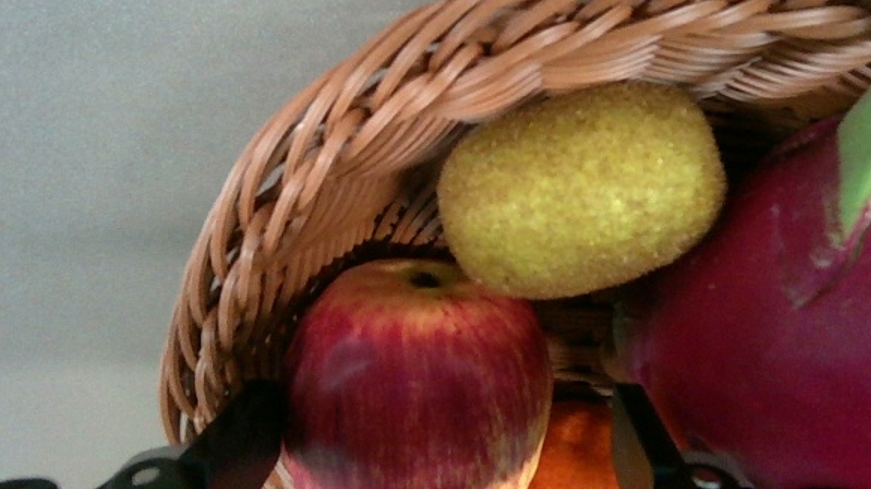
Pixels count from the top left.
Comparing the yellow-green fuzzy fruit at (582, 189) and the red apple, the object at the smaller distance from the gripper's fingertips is the red apple.
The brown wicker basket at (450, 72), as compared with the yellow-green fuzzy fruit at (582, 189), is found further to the left in the image.
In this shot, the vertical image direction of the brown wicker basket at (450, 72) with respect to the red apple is up.
